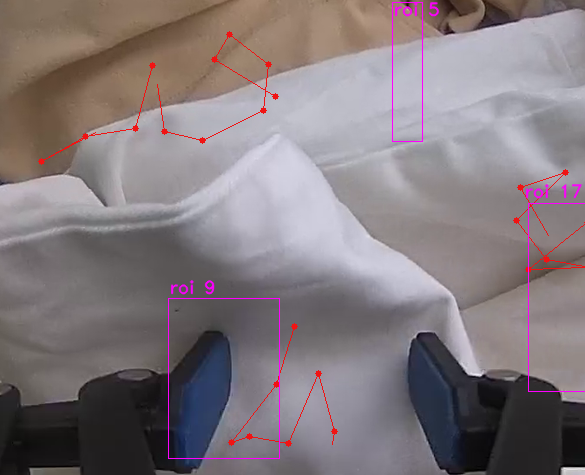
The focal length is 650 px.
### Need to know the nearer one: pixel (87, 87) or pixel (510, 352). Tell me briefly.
That's pixel (510, 352).

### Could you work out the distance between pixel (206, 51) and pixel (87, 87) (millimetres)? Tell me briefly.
I'd say 51mm.

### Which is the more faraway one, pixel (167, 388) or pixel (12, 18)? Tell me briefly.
Pixel (12, 18), it's more distant.

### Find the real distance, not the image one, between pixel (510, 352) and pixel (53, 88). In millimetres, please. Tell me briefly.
200mm or so.

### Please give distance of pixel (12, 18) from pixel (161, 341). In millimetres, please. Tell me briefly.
Roughly 191mm.

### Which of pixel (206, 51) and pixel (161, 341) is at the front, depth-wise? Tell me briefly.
Pixel (161, 341), I think.

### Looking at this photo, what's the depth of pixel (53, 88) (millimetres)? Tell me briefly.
I'd estimate 250mm.

